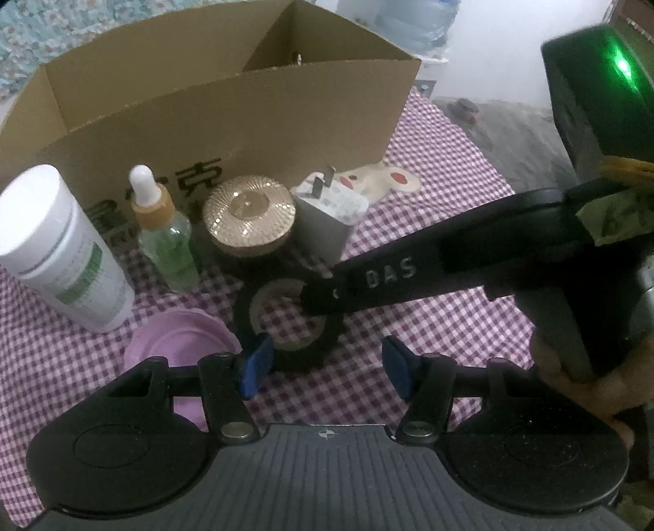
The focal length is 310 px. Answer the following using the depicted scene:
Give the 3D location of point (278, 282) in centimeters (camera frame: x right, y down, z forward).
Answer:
(-2.9, 0.9, 18.1)

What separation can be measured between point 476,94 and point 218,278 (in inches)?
70.30

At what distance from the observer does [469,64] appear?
115.7 centimetres

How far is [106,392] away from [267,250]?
118mm

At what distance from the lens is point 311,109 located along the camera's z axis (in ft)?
0.575

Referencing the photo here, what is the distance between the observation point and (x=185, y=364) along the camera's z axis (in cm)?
15.7

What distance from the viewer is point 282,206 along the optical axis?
0.173m

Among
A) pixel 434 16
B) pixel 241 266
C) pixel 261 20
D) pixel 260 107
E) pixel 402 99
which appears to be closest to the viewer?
pixel 260 107

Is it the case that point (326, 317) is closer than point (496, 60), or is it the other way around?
point (326, 317)

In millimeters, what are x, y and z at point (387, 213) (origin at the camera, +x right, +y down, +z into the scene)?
(47, -43, 237)

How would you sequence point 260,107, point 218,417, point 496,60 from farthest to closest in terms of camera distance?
point 496,60 > point 260,107 > point 218,417

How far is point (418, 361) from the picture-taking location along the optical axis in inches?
3.98

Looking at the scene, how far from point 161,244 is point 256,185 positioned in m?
0.068

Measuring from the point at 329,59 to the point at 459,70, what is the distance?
1357 millimetres

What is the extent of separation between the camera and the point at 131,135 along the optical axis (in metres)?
0.121

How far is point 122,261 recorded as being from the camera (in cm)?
18.0

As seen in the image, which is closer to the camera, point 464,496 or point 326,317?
point 464,496

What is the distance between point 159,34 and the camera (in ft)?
0.690

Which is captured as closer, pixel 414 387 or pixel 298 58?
pixel 414 387

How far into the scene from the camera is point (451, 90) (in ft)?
4.200

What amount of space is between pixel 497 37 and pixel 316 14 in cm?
147.7

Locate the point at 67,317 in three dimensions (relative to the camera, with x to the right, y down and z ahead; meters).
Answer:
(-0.179, 0.034, 0.151)

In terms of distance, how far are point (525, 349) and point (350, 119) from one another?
21.8 centimetres
